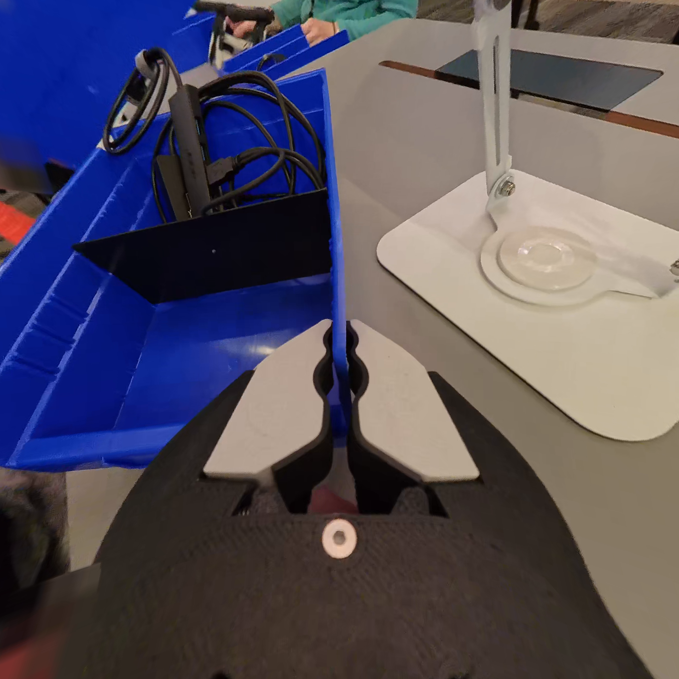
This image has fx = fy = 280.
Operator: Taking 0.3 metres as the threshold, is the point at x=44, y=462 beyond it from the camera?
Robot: No.
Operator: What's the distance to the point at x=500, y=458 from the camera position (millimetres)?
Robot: 68 millimetres.
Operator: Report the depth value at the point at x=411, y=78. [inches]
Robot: 17.1 inches.
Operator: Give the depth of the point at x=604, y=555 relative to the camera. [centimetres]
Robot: 13.3 centimetres.
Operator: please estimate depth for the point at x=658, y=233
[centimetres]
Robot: 20.9 centimetres.
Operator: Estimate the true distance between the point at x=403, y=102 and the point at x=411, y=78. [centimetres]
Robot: 7.6 centimetres.
